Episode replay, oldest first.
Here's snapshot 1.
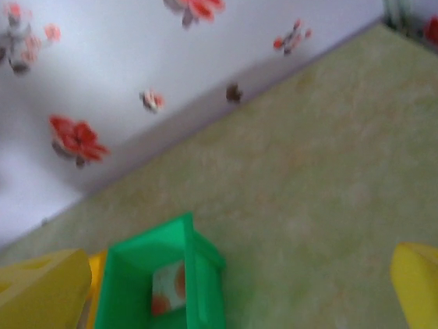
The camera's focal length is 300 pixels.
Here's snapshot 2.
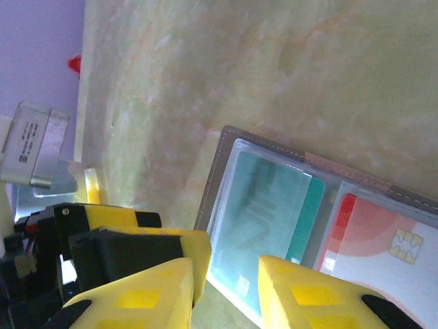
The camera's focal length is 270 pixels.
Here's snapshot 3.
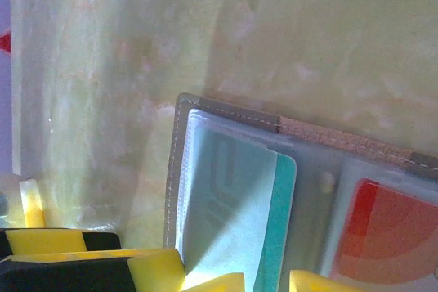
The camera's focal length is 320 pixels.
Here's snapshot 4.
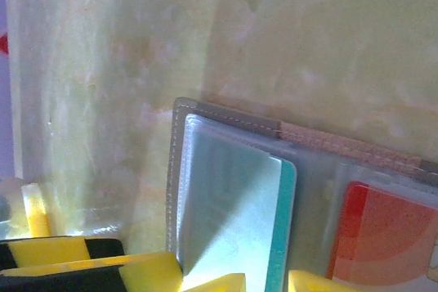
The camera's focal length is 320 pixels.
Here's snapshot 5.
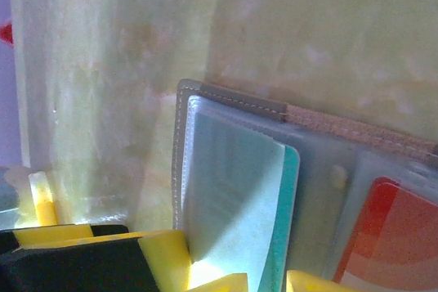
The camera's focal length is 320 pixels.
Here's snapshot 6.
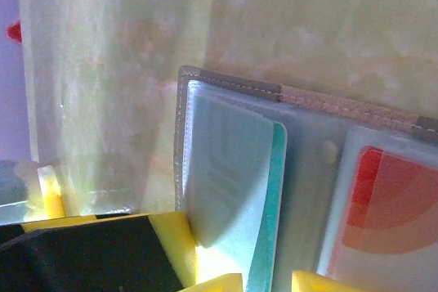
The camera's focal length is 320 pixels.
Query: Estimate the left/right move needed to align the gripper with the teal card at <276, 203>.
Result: Maybe 0.3 cm to the right.
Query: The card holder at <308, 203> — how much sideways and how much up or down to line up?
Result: Adjust 1.3 cm to the right and 1.8 cm up.
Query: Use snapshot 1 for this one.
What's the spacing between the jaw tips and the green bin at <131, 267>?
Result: Roughly 33.3 cm.
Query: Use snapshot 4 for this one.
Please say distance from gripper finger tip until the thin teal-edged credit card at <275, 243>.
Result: It's 1.9 cm.
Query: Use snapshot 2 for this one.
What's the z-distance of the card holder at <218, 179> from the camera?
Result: Looks like 19.5 cm.
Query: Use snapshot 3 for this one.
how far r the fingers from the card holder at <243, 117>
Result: That's about 6.3 cm.
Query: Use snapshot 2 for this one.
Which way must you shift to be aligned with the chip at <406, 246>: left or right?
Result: It's right for the chip at <406, 246>.
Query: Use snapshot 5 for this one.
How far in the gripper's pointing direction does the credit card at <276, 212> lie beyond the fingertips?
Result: Close to 1.5 cm.
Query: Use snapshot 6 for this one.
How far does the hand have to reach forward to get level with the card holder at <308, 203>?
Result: Approximately 1.8 cm.
